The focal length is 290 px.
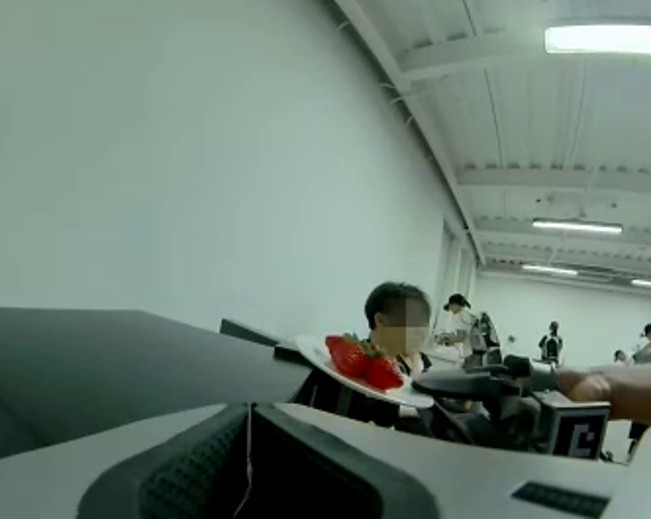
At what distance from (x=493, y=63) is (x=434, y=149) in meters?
1.071

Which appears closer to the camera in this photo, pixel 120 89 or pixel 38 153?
pixel 38 153

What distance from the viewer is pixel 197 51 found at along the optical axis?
79.9 cm

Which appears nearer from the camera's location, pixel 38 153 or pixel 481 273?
pixel 38 153

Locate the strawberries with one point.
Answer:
(365,359)

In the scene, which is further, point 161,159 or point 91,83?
point 161,159

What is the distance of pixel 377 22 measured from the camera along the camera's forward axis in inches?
65.32

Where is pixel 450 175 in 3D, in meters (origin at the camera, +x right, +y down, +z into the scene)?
(1.318, -0.862, 3.077)

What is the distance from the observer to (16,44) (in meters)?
0.355

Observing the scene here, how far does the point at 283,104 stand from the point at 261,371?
3.805 ft

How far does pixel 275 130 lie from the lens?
1141mm

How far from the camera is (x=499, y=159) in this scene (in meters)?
2.919

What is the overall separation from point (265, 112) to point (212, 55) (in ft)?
0.986

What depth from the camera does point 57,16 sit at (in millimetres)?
421

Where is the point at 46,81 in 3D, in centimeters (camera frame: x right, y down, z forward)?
(-63.8, -44.9, 44.1)

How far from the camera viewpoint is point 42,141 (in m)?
0.462

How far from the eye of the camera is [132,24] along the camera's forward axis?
1.974 ft

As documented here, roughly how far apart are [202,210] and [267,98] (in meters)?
0.555
